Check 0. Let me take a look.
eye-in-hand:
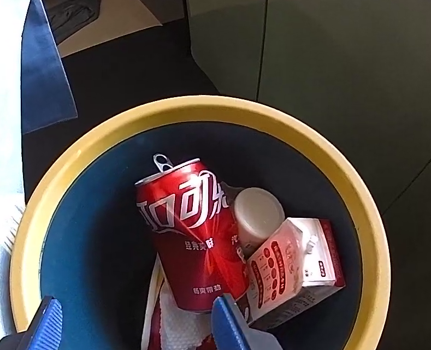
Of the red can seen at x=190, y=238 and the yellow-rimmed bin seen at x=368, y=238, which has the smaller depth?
The yellow-rimmed bin
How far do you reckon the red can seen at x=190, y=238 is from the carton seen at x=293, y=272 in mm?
About 75 millimeters
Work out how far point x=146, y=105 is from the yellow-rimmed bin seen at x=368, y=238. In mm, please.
About 176 millimeters
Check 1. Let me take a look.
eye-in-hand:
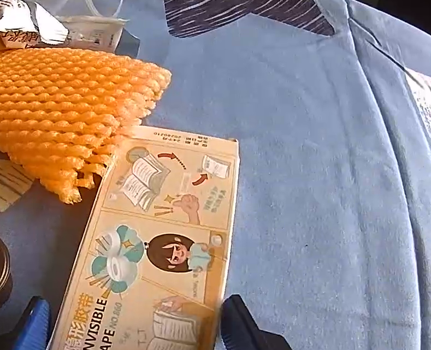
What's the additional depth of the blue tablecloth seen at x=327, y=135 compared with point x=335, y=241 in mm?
About 42 millimeters
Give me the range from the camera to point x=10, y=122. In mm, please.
About 134 millimeters
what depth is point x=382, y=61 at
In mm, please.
About 264 millimeters
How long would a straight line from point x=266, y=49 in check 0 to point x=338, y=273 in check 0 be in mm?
About 574 millimeters
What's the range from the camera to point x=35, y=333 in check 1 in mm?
About 83 millimeters
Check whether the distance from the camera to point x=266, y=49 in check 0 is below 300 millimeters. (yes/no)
No
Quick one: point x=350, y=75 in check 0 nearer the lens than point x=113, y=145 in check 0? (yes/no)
No
